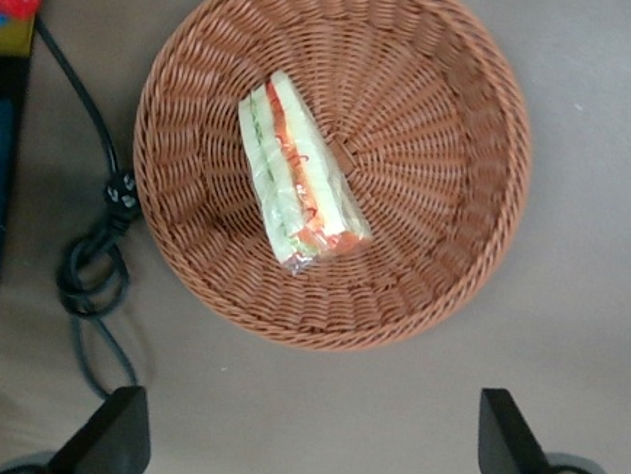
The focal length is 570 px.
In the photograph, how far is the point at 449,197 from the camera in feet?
1.483

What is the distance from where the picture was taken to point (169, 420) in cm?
55.7

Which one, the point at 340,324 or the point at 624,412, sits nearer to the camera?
the point at 340,324

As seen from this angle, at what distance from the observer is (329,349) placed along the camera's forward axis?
45.5 cm

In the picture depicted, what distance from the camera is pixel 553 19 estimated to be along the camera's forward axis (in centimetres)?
41.9

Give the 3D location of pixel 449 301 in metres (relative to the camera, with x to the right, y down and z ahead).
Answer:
(0.105, 0.050, 0.433)

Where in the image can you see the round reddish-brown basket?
(458, 77)

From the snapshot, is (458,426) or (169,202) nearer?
(169,202)

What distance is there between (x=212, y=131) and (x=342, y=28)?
132 mm

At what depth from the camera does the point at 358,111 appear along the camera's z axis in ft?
1.437

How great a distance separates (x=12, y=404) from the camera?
57.1 cm

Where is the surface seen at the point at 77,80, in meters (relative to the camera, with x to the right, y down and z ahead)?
(-0.195, -0.129, 0.474)

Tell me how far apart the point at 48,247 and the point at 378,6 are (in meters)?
0.354

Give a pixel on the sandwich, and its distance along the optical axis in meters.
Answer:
(295, 186), 0.374 meters

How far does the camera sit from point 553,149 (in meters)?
0.446

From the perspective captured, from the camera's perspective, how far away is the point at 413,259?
471 millimetres

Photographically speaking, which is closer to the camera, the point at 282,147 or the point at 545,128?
the point at 282,147

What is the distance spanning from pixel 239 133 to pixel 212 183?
4.8 centimetres

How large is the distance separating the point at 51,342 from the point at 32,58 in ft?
0.836
